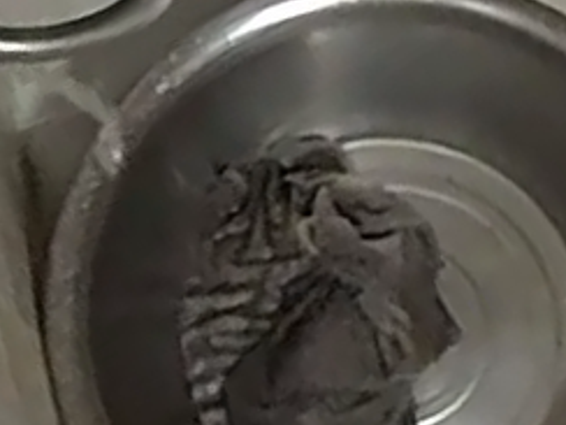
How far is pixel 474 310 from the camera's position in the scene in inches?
40.88

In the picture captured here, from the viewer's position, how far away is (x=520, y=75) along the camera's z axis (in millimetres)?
1065

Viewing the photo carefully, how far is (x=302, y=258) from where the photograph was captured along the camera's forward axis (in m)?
1.044

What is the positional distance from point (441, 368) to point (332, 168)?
0.573 feet

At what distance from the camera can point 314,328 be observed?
39.82 inches

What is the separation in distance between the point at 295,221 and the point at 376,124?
3.90 inches

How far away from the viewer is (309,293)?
1020mm

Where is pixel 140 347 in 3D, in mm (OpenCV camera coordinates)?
(-111, 106, 1088)

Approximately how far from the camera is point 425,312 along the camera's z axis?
1.040 m

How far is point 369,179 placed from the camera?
108.1cm

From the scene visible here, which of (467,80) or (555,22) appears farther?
(467,80)

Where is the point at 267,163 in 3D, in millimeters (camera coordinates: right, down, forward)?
(-11, -38, 1064)

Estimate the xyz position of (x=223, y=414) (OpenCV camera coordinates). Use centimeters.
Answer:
(-4.3, 14.9, 102.1)

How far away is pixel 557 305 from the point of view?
1038 millimetres

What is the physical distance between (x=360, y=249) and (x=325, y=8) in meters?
0.181

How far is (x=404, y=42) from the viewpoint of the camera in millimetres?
1049

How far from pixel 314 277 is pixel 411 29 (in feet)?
0.673

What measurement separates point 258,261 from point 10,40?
551 millimetres

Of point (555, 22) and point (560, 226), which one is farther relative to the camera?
point (560, 226)

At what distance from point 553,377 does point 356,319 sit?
0.159m
